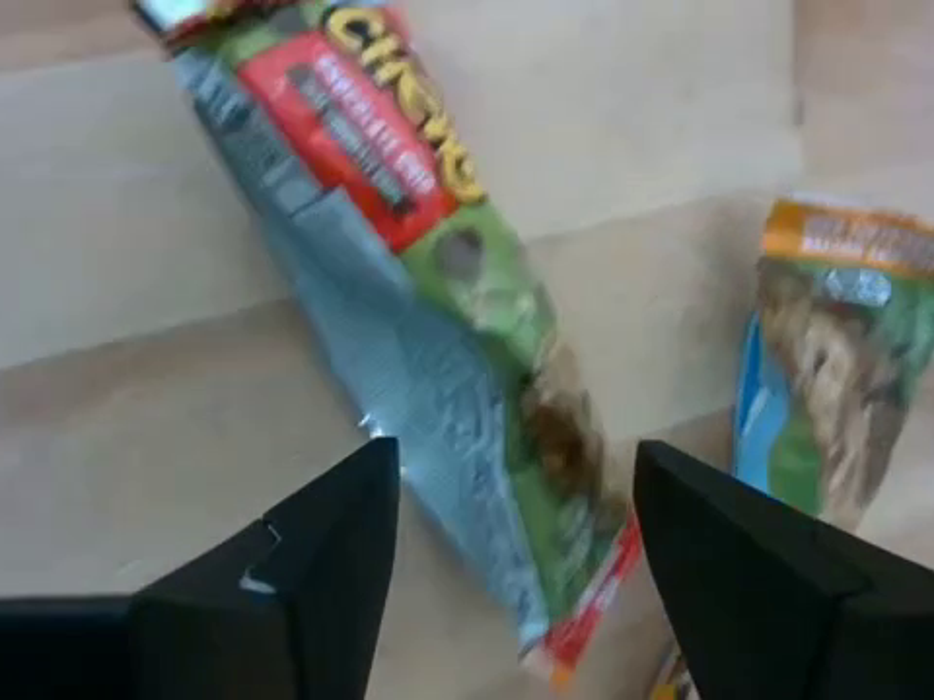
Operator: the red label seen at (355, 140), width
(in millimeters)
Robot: about 14 mm
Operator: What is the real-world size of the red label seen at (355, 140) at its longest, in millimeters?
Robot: about 30 mm
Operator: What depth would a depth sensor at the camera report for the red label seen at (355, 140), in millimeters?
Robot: about 83 mm
